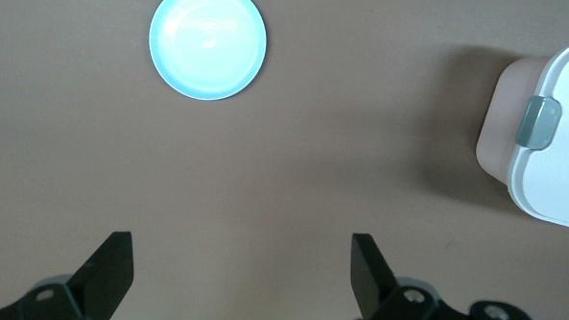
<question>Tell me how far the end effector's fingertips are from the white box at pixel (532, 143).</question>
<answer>44.9 cm.</answer>
